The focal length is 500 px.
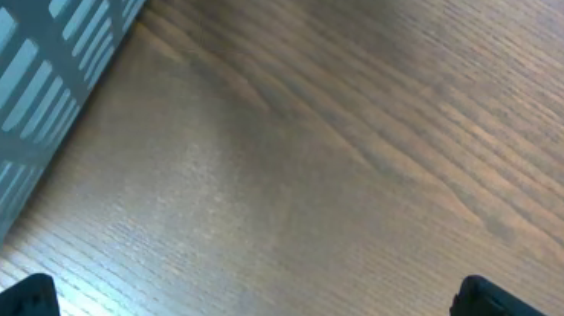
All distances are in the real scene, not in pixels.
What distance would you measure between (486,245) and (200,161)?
195 mm

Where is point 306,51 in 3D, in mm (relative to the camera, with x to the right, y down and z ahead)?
(16, -72, 329)

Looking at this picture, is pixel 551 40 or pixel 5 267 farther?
pixel 551 40

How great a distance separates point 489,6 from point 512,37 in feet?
0.089

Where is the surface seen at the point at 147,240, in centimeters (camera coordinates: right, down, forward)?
(-8.1, 4.9, 29.7)

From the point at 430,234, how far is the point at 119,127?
20.9cm

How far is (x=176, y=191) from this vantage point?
30.3 cm

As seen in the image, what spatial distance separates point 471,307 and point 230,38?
0.260 metres

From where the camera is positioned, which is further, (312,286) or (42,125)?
(312,286)

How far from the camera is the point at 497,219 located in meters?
0.341

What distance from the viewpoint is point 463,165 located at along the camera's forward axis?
0.341m

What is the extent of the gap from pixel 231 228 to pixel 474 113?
18.3 cm

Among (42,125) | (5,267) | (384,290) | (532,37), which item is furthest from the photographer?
(532,37)

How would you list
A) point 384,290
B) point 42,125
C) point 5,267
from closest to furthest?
point 42,125 → point 5,267 → point 384,290

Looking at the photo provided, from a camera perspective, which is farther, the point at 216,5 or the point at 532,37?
the point at 532,37

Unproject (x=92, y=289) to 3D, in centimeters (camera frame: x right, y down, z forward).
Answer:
(-11.1, 7.7, 28.9)

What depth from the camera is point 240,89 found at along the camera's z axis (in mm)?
318

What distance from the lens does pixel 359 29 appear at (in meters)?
0.338

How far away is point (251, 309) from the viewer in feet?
0.998

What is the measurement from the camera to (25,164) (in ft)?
0.717

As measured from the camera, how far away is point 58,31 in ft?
0.534

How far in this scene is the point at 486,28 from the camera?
1.170 ft

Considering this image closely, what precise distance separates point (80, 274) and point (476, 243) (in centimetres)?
25.0
